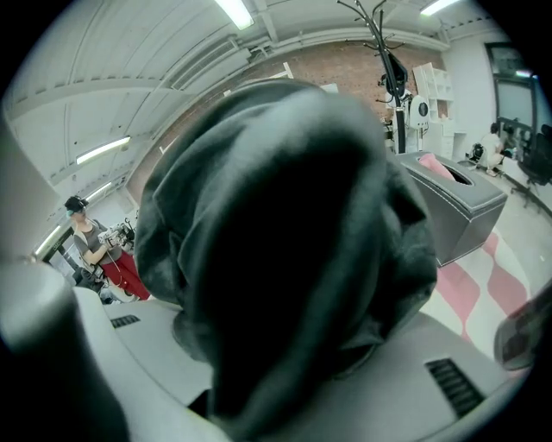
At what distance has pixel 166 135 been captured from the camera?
8.370ft

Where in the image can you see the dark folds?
(285,233)

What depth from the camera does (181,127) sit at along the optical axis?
7.898 feet
